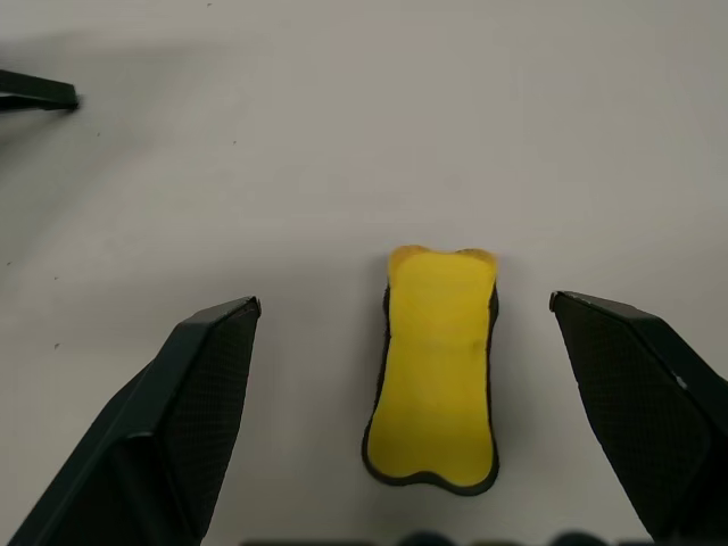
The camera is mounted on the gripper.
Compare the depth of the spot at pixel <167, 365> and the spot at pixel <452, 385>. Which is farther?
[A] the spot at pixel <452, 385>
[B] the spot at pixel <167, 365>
A

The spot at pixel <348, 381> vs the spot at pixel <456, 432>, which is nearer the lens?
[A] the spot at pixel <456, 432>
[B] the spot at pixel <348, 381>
A

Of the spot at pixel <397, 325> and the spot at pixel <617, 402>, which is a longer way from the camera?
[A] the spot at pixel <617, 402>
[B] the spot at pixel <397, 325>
B

